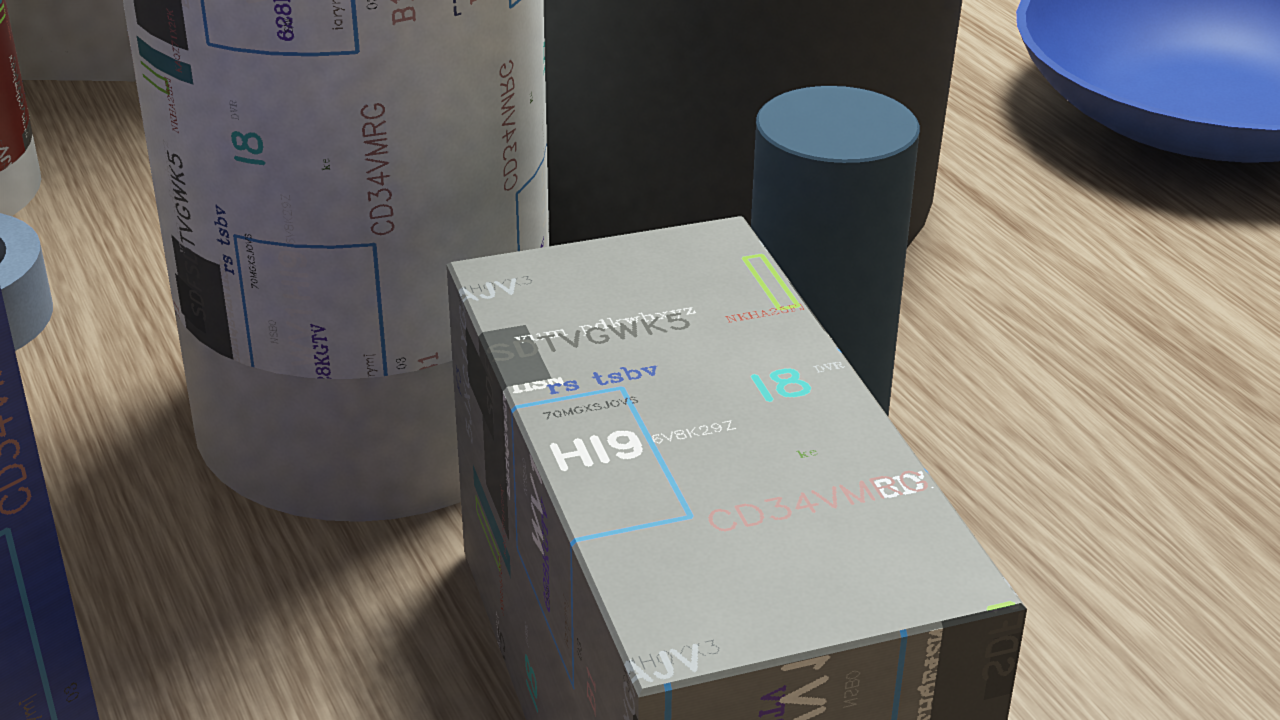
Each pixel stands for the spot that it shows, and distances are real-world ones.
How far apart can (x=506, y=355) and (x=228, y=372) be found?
9.4 centimetres

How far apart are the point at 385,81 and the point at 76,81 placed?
0.281m

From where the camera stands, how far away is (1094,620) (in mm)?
389

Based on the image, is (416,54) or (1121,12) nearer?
(416,54)

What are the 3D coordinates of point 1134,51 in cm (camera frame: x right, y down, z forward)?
(16.6, -10.4, 61.0)

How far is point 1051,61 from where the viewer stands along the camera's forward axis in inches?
21.68

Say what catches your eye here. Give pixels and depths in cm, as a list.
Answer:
- box (704,498): 30.0 cm

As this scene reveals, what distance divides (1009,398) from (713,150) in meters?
0.097

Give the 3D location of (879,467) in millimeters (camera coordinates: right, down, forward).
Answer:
(41, 18, 308)

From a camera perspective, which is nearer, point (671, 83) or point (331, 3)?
point (331, 3)

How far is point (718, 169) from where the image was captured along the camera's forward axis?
1.497ft

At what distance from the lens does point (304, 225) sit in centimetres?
36.9

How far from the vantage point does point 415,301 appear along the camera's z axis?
0.384m

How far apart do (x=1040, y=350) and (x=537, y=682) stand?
0.191 meters

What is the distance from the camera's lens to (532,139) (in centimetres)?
39.2

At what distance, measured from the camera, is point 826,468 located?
0.307 metres

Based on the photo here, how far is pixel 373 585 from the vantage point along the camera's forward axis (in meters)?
0.396

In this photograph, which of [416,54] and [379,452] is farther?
[379,452]
